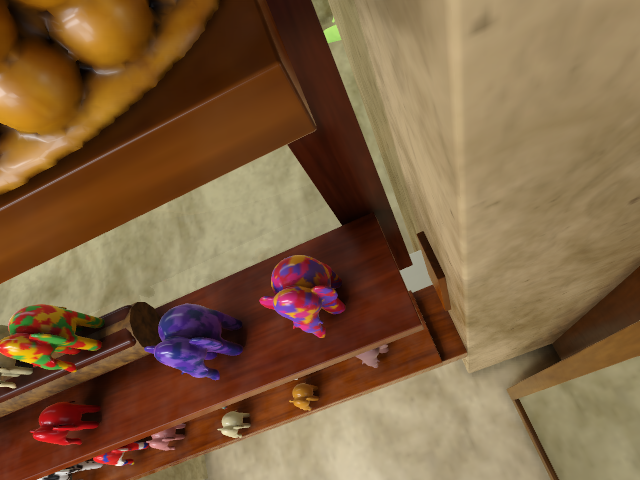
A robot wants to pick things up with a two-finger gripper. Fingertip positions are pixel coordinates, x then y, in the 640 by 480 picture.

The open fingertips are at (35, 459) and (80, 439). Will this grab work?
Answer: No

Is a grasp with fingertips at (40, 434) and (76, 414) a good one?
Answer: Yes

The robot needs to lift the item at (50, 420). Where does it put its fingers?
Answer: [[57, 447], [59, 398]]

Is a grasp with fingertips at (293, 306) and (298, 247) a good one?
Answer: No

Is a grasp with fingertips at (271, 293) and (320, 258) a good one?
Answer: Yes

